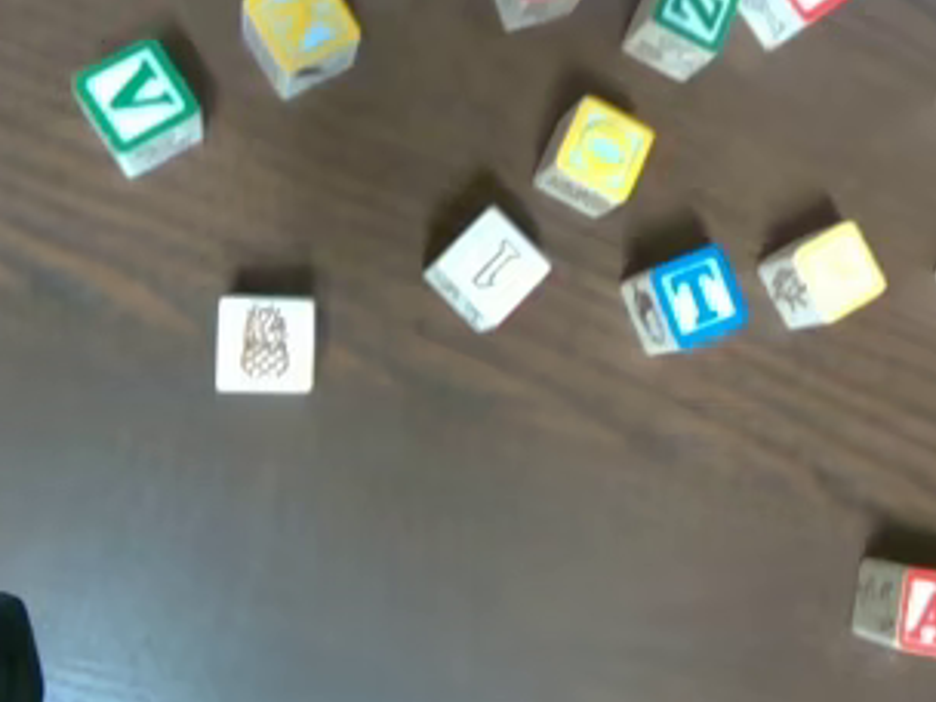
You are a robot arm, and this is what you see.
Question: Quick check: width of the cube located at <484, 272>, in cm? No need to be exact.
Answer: 4 cm or so.

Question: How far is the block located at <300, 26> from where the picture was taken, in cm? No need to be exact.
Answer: Roughly 34 cm from the viewpoint.

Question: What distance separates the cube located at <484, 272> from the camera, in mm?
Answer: About 343 mm.

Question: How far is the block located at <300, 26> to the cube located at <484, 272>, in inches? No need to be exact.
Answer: It's about 4 in.

